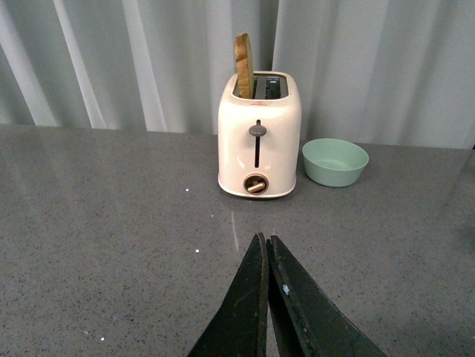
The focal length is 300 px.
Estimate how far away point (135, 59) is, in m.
0.64
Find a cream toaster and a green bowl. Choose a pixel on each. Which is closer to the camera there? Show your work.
Cream toaster: pixel (259, 137), depth ≈ 42.0 cm
Green bowl: pixel (334, 161), depth ≈ 60.4 cm
Depths: 42.0 < 60.4
Answer: cream toaster
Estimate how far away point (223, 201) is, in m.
0.50
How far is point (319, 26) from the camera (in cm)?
57.3
